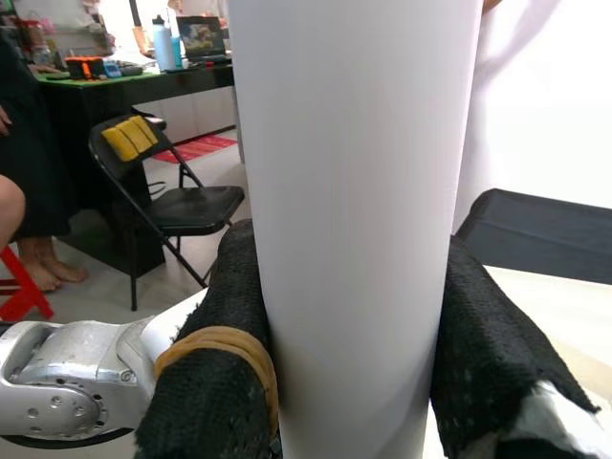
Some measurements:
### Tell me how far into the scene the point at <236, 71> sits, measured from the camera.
60 mm

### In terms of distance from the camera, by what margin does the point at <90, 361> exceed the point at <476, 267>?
139 mm

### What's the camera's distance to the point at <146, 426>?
55 mm

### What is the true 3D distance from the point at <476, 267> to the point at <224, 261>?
48 mm

